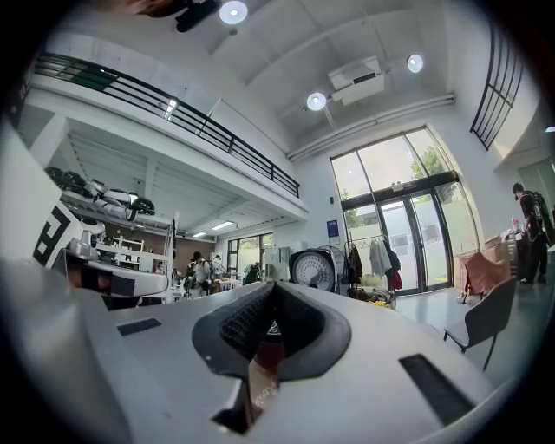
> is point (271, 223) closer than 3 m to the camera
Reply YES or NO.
NO
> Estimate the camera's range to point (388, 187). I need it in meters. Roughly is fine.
2.8
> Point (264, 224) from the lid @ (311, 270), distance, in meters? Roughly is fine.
4.3
